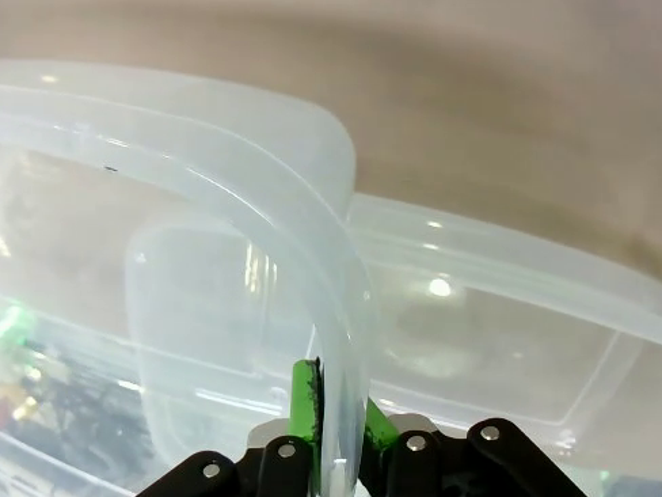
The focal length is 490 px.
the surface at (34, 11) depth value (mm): 263
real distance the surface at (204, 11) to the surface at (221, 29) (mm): 15
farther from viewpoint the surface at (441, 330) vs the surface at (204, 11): surface at (441, 330)
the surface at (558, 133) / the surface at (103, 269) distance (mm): 300
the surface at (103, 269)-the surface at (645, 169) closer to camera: surface at (645, 169)
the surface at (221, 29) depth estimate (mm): 249
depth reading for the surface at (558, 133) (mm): 236
